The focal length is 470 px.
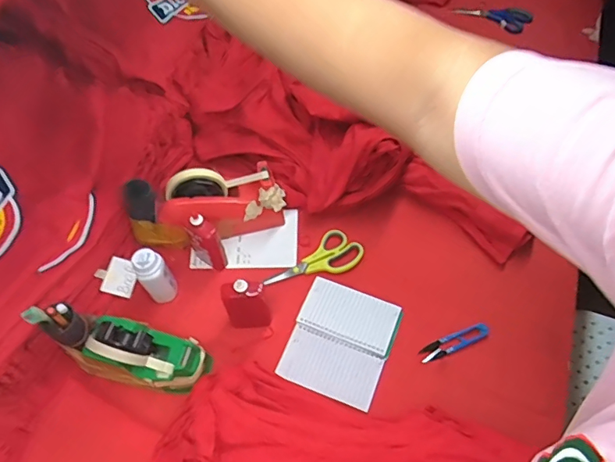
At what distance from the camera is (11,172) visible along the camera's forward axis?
70.9 cm

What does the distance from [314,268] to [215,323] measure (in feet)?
0.56

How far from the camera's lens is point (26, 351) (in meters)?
0.62

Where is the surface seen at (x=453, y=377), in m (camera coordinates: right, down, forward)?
(0.199, 0.200, 0.639)

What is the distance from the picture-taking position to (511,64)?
0.962ft

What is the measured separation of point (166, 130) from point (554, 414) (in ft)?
2.29

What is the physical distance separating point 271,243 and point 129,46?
0.41m

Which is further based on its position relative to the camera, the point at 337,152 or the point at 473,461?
the point at 337,152

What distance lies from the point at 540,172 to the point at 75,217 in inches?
24.77

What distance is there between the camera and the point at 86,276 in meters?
0.70

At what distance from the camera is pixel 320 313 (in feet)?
2.25

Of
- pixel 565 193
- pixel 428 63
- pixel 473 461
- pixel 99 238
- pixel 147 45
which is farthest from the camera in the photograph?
pixel 147 45

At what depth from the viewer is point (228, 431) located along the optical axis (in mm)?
573

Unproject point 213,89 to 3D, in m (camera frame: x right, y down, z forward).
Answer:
(-0.167, -0.251, 0.848)

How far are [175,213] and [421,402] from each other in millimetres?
441

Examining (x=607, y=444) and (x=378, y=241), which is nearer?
(x=607, y=444)

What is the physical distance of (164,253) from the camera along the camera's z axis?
753mm

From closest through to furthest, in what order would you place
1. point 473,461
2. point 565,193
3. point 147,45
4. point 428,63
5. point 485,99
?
point 565,193 < point 485,99 < point 428,63 < point 473,461 < point 147,45

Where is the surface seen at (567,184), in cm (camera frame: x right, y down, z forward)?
(13.8, -2.5, 24.8)

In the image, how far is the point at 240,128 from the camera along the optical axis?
0.82 m

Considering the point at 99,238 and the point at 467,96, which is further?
the point at 99,238

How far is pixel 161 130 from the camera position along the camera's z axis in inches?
29.80

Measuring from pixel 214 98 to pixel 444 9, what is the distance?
1.955 feet
